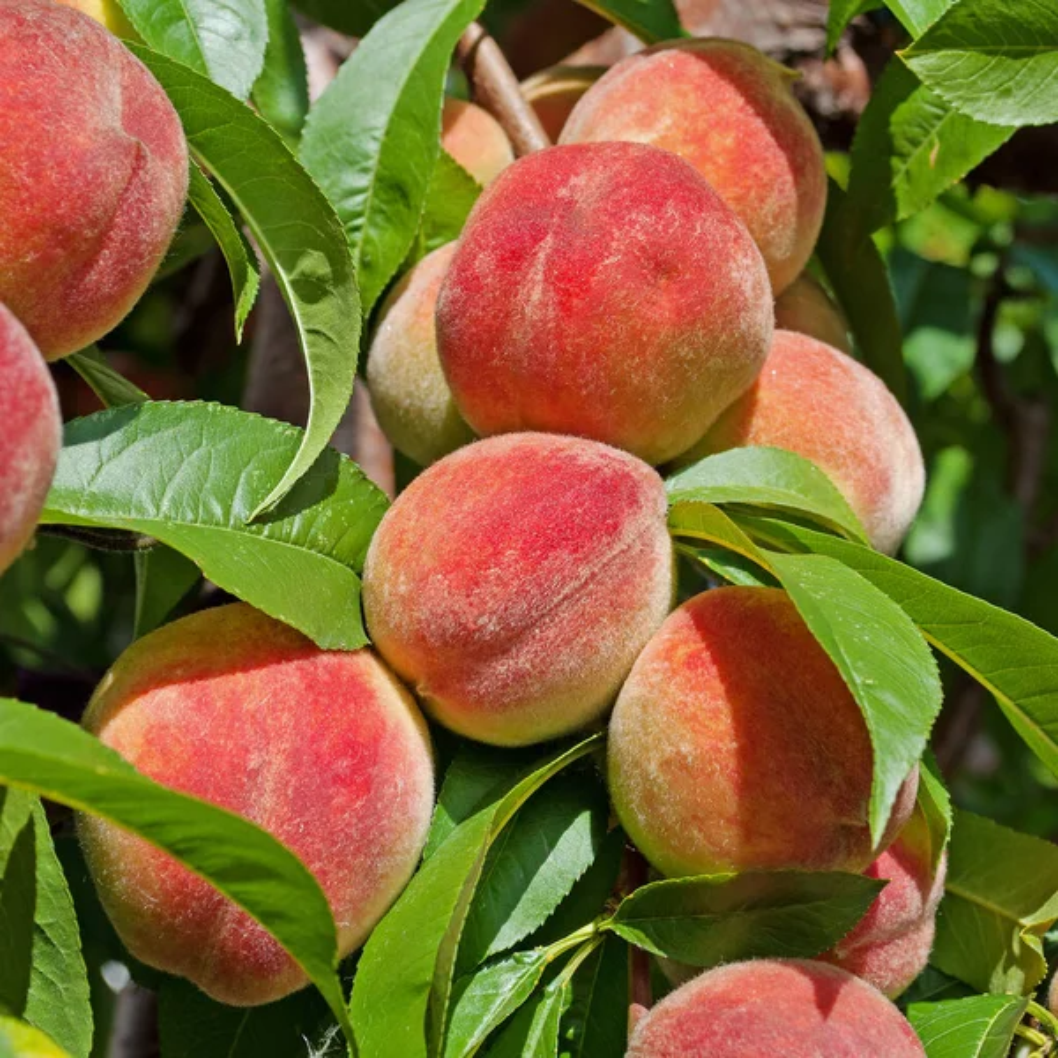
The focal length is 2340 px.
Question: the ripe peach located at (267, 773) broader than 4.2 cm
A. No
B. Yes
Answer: B

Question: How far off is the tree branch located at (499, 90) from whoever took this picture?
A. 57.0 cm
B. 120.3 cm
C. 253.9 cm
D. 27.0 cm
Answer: A

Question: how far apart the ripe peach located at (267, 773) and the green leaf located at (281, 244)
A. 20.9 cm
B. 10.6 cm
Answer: B

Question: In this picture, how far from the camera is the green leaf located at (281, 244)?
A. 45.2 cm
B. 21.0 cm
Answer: A

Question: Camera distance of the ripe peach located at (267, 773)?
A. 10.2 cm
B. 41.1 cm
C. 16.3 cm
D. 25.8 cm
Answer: B

